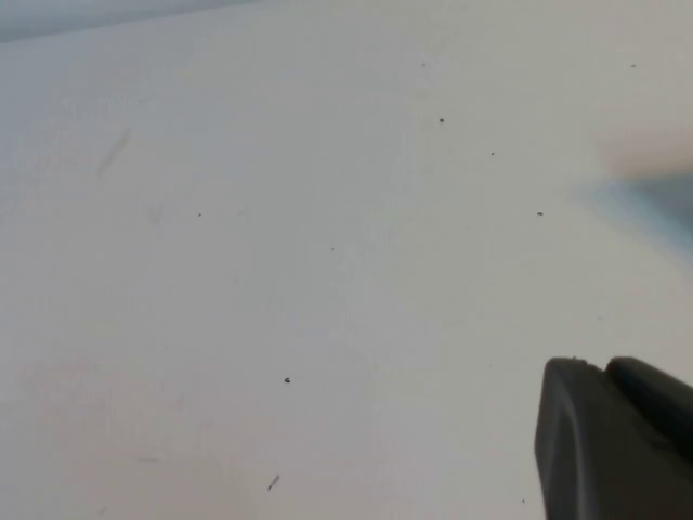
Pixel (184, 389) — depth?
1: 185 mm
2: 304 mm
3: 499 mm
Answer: 2
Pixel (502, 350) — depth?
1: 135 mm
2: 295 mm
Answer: 2
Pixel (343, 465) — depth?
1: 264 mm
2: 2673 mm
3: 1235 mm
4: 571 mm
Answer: 1
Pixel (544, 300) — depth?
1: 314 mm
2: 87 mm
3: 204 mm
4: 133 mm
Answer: 1
